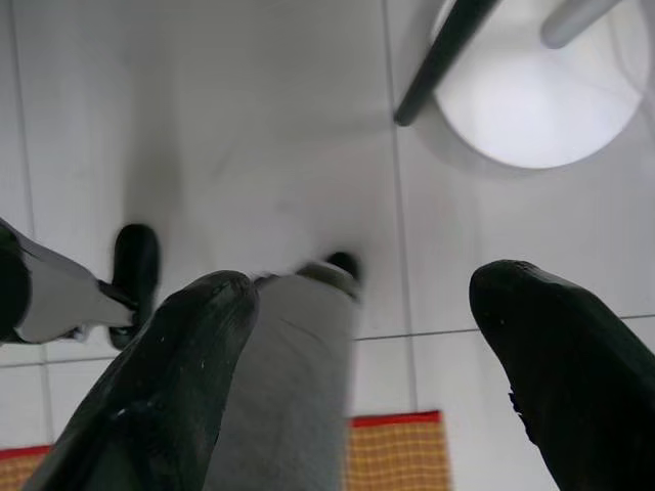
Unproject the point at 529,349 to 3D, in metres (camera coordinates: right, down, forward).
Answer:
(0.039, 0.021, 0.081)

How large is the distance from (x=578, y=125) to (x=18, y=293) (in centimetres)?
69.3

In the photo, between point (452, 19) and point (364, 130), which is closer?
point (452, 19)

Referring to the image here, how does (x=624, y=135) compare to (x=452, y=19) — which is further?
(x=624, y=135)

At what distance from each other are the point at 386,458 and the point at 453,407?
128mm

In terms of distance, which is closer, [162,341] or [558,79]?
[162,341]

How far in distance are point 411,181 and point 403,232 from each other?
0.078 m

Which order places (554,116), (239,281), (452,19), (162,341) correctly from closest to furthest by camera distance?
(162,341)
(239,281)
(452,19)
(554,116)

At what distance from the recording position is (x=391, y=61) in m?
0.613

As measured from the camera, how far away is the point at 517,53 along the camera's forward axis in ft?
1.935

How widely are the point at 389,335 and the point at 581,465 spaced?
566 millimetres

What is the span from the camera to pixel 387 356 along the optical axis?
2.093 feet

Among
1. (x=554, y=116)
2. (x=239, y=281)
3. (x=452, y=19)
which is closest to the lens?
(x=239, y=281)

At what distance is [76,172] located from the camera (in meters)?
0.617

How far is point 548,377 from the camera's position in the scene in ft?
0.244

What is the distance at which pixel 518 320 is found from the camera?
0.275 feet

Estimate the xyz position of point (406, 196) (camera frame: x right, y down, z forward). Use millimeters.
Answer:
(116, -64, 619)

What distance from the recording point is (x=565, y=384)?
6.9 cm

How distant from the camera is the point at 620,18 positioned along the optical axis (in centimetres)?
60.4

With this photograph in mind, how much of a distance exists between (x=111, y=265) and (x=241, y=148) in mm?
258

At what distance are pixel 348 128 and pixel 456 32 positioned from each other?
0.309 metres

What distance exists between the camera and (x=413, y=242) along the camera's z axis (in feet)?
2.018

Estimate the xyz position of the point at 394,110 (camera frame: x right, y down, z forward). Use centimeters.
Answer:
(9.8, -19.1, 61.5)
